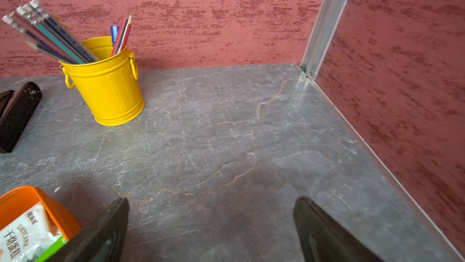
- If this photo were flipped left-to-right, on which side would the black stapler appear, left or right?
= right
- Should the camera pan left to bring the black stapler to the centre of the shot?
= yes
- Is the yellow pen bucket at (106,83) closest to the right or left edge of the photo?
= left
